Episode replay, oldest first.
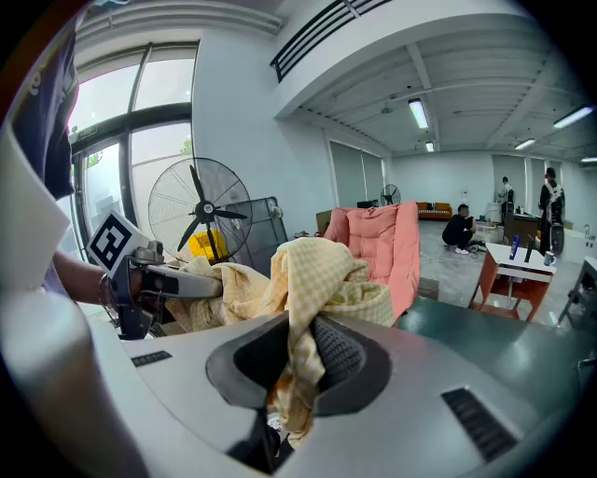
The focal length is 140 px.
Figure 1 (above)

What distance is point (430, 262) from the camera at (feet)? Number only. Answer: 6.7
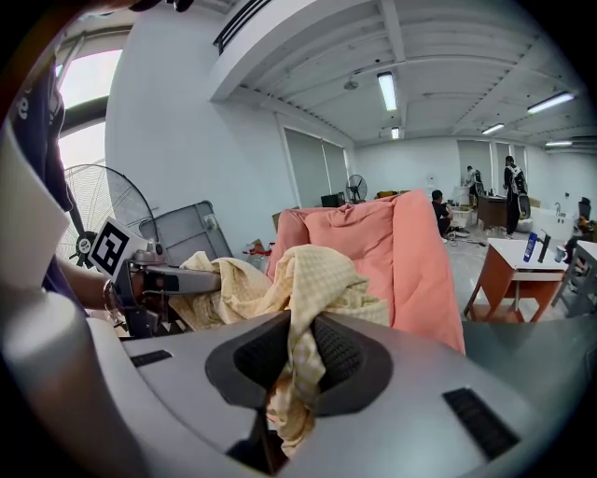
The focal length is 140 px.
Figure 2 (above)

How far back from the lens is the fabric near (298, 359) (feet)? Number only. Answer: 0.3
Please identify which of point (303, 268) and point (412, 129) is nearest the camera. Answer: point (303, 268)
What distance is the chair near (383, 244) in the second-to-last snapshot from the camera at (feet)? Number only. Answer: 3.0
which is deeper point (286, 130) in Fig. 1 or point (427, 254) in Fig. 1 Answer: point (427, 254) in Fig. 1
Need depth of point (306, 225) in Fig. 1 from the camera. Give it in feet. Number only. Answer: 8.0
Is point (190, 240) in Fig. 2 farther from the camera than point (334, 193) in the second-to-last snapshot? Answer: no
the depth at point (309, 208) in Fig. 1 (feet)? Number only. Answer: 8.0
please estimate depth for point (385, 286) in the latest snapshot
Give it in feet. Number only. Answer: 1.5
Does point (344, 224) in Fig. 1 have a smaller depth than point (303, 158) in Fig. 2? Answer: yes
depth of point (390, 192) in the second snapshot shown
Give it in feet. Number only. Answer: 15.0
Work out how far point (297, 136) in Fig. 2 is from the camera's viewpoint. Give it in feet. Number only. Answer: 8.6
